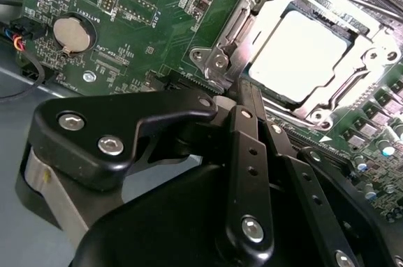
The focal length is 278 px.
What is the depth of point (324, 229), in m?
0.071
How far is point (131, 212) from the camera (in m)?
0.062
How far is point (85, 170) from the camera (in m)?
0.067
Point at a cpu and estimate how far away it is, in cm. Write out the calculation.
Pixel: (298, 57)
Edges: (276, 93), (322, 25)
Size in pixels = √((322 - 276)² + (93 - 25)²) = 82 px
Physical size ≈ 4.3 cm
Depth = focal length · physical size / size in pixels = 278 · 4.3 / 82 = 14.6 cm
